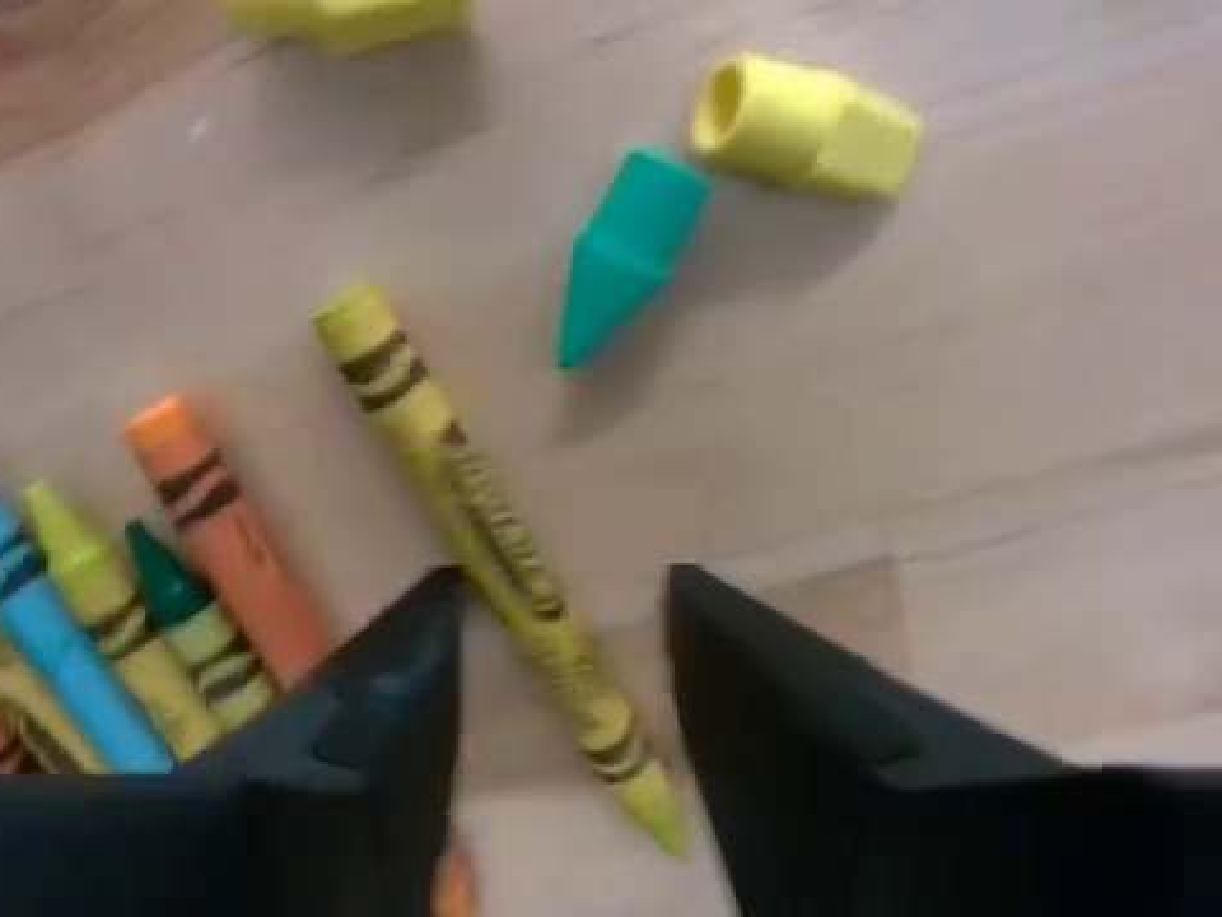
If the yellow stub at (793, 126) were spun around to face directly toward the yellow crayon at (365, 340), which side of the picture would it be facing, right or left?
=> left
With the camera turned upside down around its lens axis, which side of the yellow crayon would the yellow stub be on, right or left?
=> left
